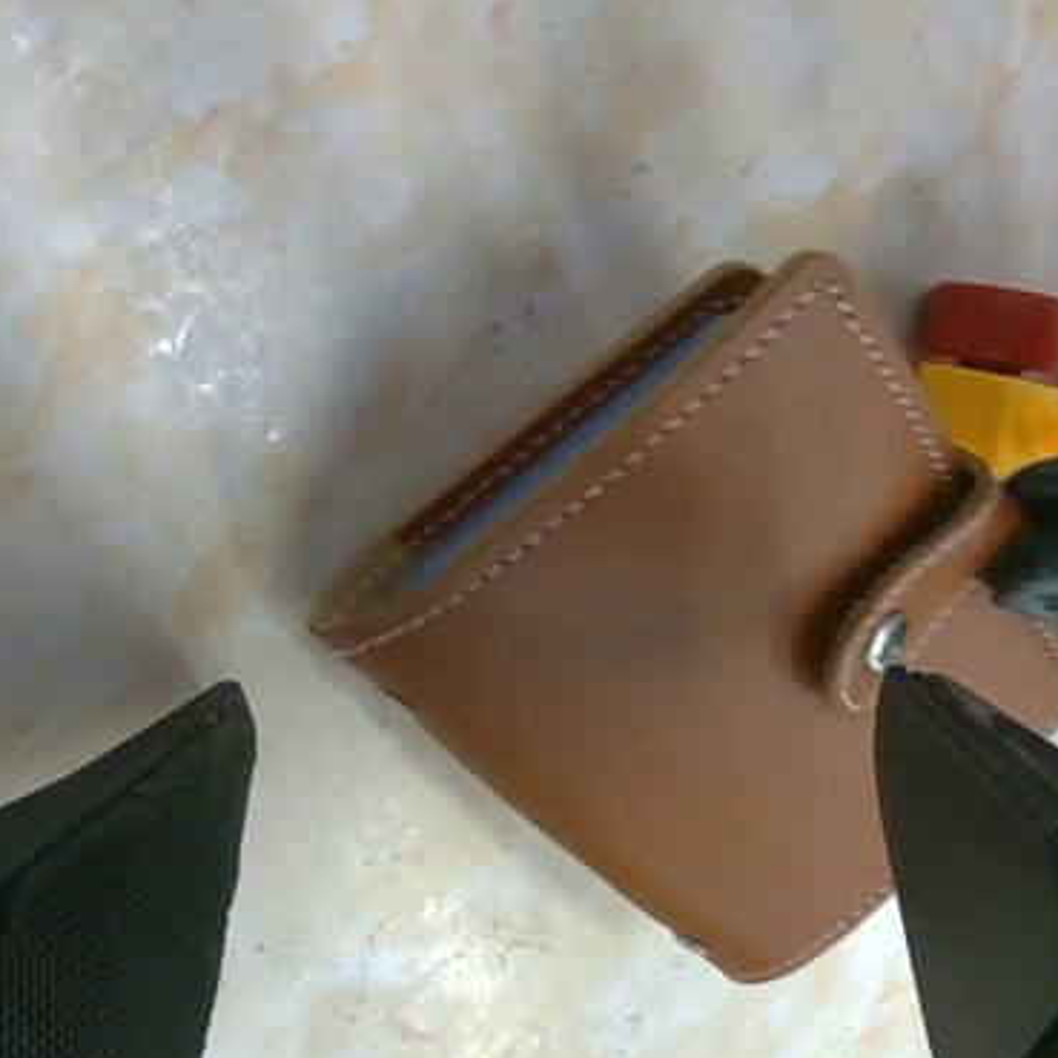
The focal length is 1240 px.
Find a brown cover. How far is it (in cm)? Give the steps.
Pixel: (626, 658)
Endpoints: (521, 811), (959, 454)
Apparent size = sqrt((959 - 521)^2 + (811 - 454)^2) = 565 px
Actual size: about 7.5 cm
Depth = focal length * actual size / apparent size = 1240 * 7.5 / 565 = 16.5 cm
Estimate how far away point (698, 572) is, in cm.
15.4
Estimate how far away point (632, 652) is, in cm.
15.7
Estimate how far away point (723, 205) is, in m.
0.193
